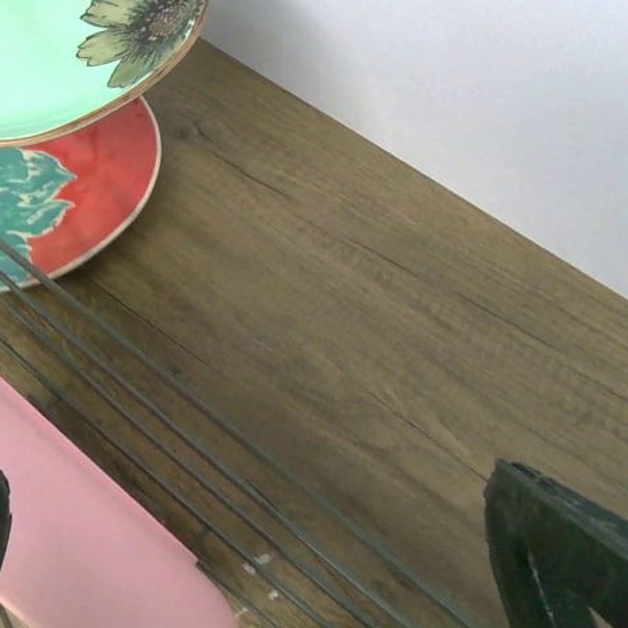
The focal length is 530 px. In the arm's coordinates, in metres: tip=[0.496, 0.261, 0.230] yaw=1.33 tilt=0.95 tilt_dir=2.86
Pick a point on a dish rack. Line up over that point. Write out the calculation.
Dish rack: pixel (185, 464)
Where the gripper would land: (224, 561)
Offset right in the picture ≈ -0.023 m
Offset up in the picture ≈ 0.049 m
Picture right, in the arm's axes = (cos(yaw), sin(yaw)) = (cos(1.33), sin(1.33)) = (0.238, 0.971)
Picture up, in the arm's axes = (-sin(yaw), cos(yaw)) = (-0.971, 0.238)
Move = offset right × picture right + offset up × picture up = -0.023 × (0.238, 0.971) + 0.049 × (-0.971, 0.238) = (-0.053, -0.011) m
Target = tip + move = (0.496, 0.261) + (-0.053, -0.011) = (0.443, 0.250) m
Length of the move = √((-0.053)² + (-0.011)²) = 0.054 m
Lined up to begin with (within 0.02 m)? 0.054 ≥ 0.02, so no
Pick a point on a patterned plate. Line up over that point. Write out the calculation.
Patterned plate: pixel (59, 197)
Where the gripper would land: (224, 561)
Offset right in the picture ≈ -0.120 m
Offset up in the picture ≈ 0.224 m
Picture right, in the arm's axes = (cos(yaw), sin(yaw)) = (cos(1.33), sin(1.33)) = (0.238, 0.971)
Picture up, in the arm's axes = (-sin(yaw), cos(yaw)) = (-0.971, 0.238)
Move = offset right × picture right + offset up × picture up = -0.120 × (0.238, 0.971) + 0.224 × (-0.971, 0.238) = (-0.246, -0.063) m
Target = tip + move = (0.496, 0.261) + (-0.246, -0.063) = (0.250, 0.198) m
Length of the move = √((-0.246)² + (-0.063)²) = 0.254 m
Lined up to begin with (within 0.02 m)? 0.254 ≥ 0.02, so no
